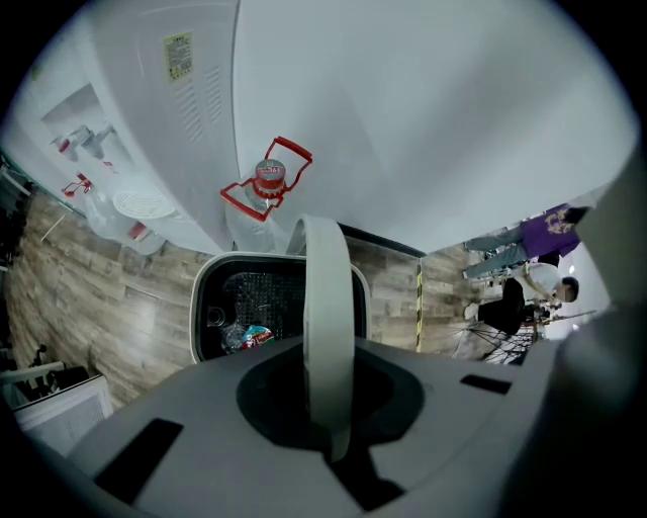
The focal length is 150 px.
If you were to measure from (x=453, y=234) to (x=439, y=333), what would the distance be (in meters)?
0.92

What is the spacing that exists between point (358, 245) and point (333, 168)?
0.55 meters

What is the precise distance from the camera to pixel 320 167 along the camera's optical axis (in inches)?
18.50

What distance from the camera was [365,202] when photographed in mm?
617

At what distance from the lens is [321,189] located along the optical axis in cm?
57.5

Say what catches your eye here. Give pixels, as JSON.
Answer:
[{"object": "container", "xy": [197, 314]}]

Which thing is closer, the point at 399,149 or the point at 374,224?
the point at 399,149

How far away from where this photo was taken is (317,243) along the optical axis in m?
0.09

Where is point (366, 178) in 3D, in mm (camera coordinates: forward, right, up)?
(491, 147, 283)

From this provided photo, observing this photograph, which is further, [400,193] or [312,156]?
[400,193]

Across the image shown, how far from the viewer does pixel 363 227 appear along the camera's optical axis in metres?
0.81

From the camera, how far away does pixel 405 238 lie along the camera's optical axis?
2.838ft

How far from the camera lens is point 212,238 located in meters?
0.45

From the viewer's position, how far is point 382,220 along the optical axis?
28.38 inches

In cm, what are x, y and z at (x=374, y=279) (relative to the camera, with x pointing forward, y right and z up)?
(93.5, 31.6, -13.1)

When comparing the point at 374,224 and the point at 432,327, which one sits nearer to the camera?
the point at 374,224

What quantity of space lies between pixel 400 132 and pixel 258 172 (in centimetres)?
37.2

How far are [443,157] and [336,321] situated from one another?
55.4cm
